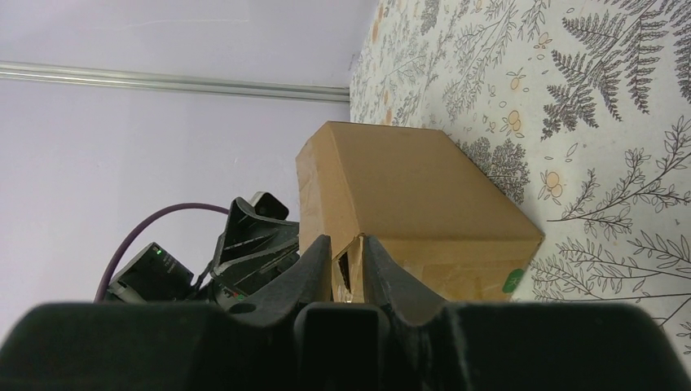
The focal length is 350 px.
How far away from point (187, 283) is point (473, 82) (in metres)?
0.325

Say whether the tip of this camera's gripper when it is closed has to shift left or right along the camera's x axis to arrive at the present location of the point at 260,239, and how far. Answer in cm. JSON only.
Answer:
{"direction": "left", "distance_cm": 7.4}

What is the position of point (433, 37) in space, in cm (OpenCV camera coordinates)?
(9.3, -17.8, 38.5)

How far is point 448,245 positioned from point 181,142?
81.8cm

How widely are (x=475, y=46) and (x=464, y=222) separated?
0.567 ft

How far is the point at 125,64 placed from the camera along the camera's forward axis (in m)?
0.812

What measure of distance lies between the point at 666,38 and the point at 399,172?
6.20 inches

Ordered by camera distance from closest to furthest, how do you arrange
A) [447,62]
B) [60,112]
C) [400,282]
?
1. [400,282]
2. [447,62]
3. [60,112]

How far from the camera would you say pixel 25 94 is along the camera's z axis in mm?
816

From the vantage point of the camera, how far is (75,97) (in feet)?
2.737

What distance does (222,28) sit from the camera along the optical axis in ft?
2.341

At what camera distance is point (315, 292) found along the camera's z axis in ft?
0.294

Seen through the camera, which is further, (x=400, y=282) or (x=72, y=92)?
(x=72, y=92)

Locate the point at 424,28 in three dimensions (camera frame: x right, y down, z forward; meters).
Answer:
(0.089, -0.201, 0.413)

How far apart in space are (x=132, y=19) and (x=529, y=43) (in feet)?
2.458

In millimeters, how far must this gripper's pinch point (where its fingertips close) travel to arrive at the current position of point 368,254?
31

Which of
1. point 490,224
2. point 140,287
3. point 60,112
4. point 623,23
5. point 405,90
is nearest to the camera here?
point 623,23

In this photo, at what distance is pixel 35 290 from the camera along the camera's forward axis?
2.393 ft

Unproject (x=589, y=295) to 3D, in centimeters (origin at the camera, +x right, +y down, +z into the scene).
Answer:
(12.8, 5.1, 18.5)

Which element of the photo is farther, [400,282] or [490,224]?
[490,224]

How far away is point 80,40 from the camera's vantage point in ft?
2.404

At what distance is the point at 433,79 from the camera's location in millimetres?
385

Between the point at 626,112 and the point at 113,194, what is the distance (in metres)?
0.927

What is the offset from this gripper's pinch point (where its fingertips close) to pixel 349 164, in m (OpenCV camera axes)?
(0.002, -0.045, 0.116)

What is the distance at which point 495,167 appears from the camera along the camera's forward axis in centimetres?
26.9

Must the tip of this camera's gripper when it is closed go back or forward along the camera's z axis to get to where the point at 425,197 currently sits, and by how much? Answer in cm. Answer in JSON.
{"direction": "forward", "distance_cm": 8.7}

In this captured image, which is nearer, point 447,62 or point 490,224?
point 490,224
